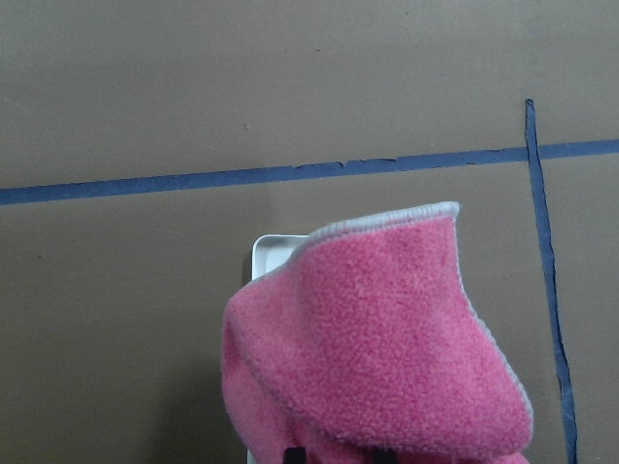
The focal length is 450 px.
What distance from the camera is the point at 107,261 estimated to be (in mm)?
282

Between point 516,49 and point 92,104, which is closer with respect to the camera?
point 92,104

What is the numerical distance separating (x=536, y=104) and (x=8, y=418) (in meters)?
0.399

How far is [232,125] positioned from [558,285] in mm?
246

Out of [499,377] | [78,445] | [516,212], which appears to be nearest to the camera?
[499,377]

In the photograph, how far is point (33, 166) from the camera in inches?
11.07

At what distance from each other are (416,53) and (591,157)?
144 millimetres

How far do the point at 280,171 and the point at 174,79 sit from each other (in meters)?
0.091

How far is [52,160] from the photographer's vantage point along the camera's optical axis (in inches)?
11.12

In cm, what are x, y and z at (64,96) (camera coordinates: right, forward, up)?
(-15.5, 28.6, 8.6)

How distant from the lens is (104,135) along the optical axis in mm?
287

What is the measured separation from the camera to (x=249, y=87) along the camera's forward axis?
0.979 feet

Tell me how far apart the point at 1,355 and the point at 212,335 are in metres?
0.126

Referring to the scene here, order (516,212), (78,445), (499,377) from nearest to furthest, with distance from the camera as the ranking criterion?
(499,377) < (78,445) < (516,212)

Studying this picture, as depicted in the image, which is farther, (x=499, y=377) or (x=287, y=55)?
(x=287, y=55)

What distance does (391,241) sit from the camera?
0.486ft

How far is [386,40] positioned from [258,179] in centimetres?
13.1

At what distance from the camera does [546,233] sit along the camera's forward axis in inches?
12.26

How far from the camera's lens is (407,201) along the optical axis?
0.996ft

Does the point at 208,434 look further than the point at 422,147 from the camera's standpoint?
No

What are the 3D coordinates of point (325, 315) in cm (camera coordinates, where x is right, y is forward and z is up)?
(0.5, 14.8, -2.7)

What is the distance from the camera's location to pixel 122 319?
28.0 cm

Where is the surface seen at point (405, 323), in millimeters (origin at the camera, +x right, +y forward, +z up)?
(31, 145, -29)
